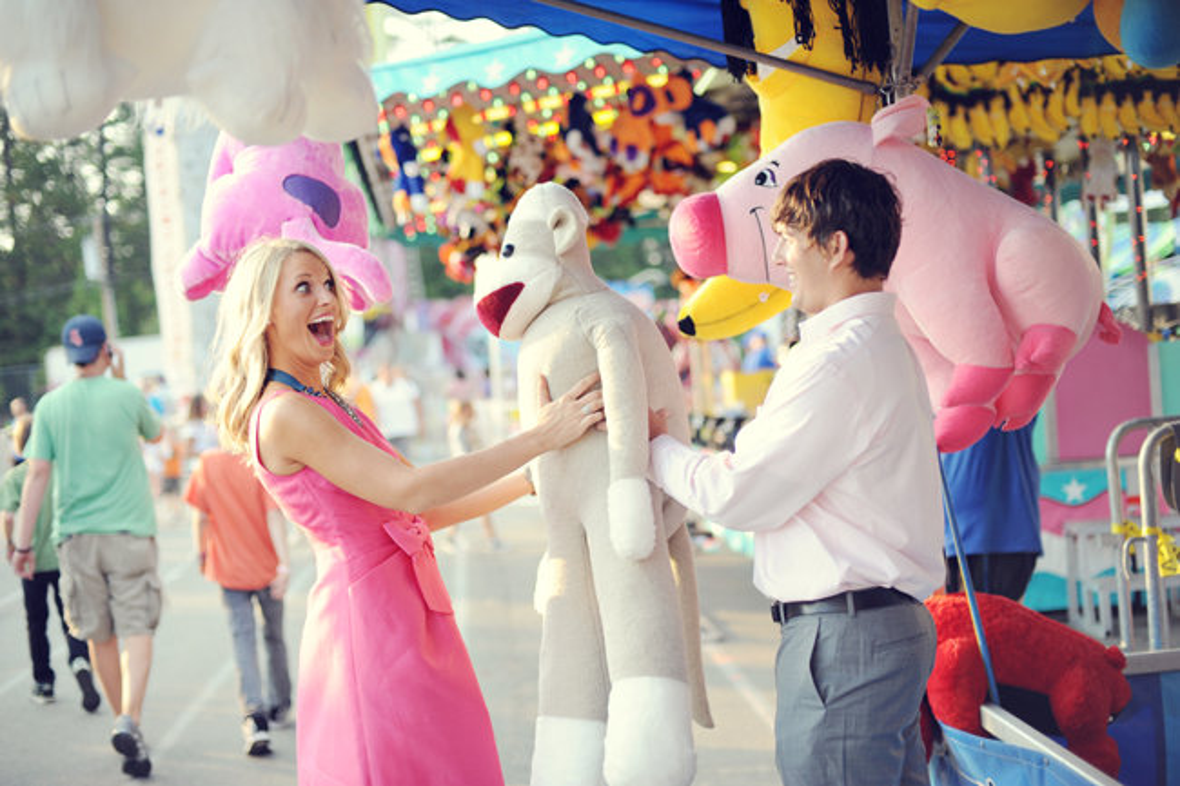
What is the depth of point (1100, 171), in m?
5.992
